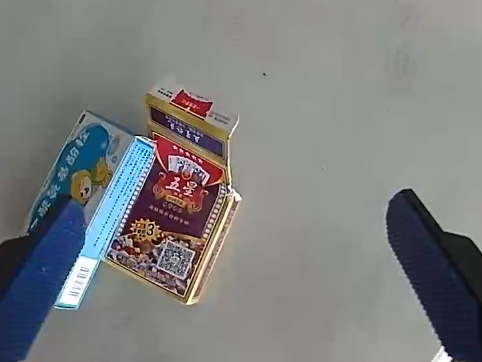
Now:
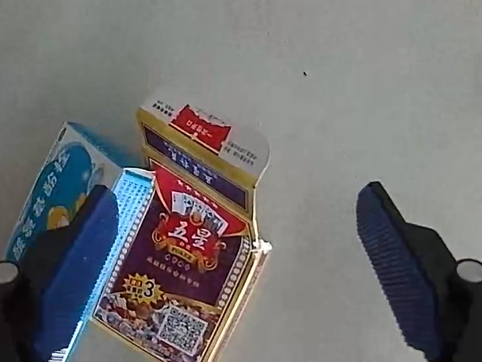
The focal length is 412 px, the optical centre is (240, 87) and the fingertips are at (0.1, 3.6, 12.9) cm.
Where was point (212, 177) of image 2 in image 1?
[199, 136]
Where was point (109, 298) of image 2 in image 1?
[118, 240]
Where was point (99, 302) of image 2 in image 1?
[110, 246]
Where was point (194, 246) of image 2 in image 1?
[185, 195]
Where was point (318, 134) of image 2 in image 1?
[276, 115]
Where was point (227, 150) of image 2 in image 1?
[210, 116]
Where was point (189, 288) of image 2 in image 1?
[181, 226]
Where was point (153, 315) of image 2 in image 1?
[154, 249]
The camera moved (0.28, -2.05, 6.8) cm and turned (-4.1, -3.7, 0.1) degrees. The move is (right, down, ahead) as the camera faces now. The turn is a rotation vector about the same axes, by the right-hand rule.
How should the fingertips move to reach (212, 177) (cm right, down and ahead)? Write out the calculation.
Same point in image 1: (199, 136)
Lens distortion: small
Corrected for the turn = (199, 136) rotated by (4.1, 3.7, -0.1) degrees = (226, 106)
Disparity in y = 106 - 177 = -71 px
Pixels from centre = 106 - 87 = 19 px
Depth = (focal length * move down - pixels from centre * move ahead) / disparity = (412 * (-2.05) - 19 * 6.8) / (-71) = (-844.6 - 129.2) / (-71) = -973.8 / (-71) = 13.7 cm
Right of the camera = (x - centre x) * depth / focal length = (212 - 240) * 13.7 / 412 = -0.9 cm
Down from the camera = (y - centre y) * depth / focal length = (177 - 87) * 13.7 / 412 = 3.0 cm
From the fingertips = (right, down, depth) - fingertips = (-0.9, 3.0, 13.7) - (0.1, 3.6, 12.9) = (-1.0, -0.6, 0.8) cm
Between the fingers? maybe
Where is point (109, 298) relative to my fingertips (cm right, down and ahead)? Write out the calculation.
Same point in image 1: (118, 240)
Lens distortion: too large to triangulate
Depth ≈ 15.5 cm
Right of the camera ≈ -5.7 cm
Down from the camera ≈ 9.1 cm
From the fingertips = (right, down, depth) - fingertips = (-5.7, 9.1, 15.5) - (0.1, 3.6, 12.9) = (-5.8, 5.5, 2.6) cm
Between the fingers? no
